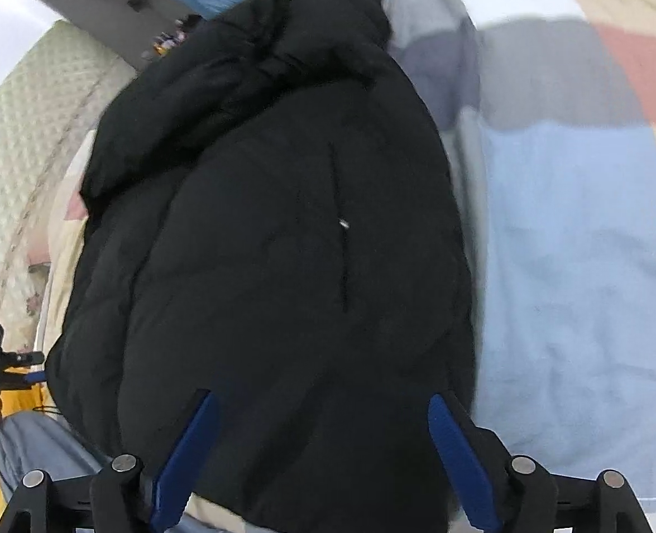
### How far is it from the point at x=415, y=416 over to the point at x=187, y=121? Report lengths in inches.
14.5

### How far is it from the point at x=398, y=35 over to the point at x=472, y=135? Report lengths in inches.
9.3

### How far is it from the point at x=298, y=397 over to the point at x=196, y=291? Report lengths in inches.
5.0

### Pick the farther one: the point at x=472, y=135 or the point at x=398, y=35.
point at x=398, y=35

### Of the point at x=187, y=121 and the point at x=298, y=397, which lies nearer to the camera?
point at x=298, y=397

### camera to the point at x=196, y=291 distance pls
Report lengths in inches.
9.7

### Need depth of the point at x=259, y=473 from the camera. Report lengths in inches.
6.0

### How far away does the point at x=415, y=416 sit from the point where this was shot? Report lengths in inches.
5.5

